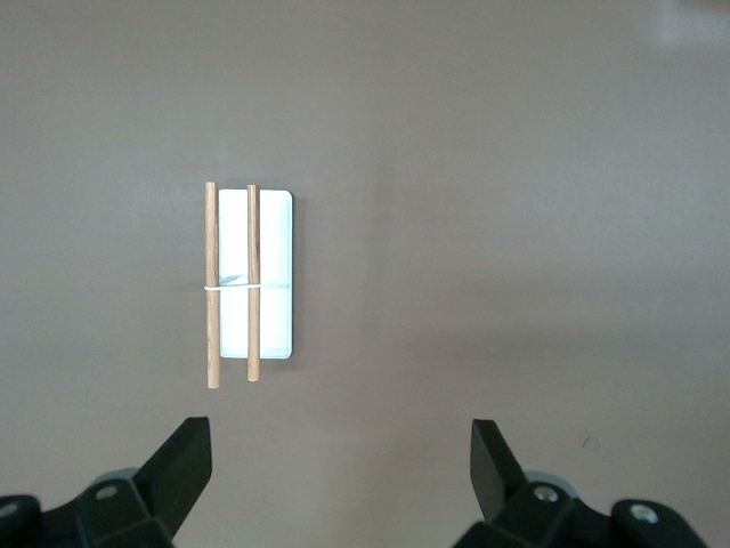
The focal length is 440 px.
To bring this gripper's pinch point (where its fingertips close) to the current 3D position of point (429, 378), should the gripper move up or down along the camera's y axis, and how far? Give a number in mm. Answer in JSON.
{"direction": "down", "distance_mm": 84}

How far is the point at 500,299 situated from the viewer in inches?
25.28

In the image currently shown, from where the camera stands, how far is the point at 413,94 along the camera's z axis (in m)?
0.614

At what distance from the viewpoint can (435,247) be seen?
0.634 metres

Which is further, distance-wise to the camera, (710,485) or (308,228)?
(710,485)

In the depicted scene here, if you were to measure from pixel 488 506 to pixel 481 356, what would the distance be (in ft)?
1.776

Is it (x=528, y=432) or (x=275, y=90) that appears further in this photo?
(x=528, y=432)

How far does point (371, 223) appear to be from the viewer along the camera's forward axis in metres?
0.630

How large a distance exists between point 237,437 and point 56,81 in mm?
564

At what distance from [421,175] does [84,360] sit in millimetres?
559

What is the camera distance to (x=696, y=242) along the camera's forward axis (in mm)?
638

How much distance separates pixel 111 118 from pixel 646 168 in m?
0.760

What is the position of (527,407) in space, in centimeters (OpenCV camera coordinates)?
(23.7, 19.1, 65.8)

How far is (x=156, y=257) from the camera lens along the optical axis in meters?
0.631

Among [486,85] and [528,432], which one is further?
[528,432]

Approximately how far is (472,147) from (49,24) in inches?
23.80

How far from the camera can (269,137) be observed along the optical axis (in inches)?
24.29

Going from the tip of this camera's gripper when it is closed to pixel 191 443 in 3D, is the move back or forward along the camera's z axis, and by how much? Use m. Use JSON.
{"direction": "back", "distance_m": 0.028}

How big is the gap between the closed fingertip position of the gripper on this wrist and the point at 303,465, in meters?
0.550

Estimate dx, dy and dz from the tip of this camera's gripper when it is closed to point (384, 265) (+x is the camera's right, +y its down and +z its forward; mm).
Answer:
(34, -82, 471)

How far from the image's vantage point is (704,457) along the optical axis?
0.669m

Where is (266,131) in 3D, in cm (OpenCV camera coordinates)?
(-14.3, -20.5, 61.6)

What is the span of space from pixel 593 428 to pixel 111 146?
2.672 ft

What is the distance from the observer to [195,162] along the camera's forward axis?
0.619m

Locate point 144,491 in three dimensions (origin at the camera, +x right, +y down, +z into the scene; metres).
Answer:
(-0.059, 0.056, 0.115)
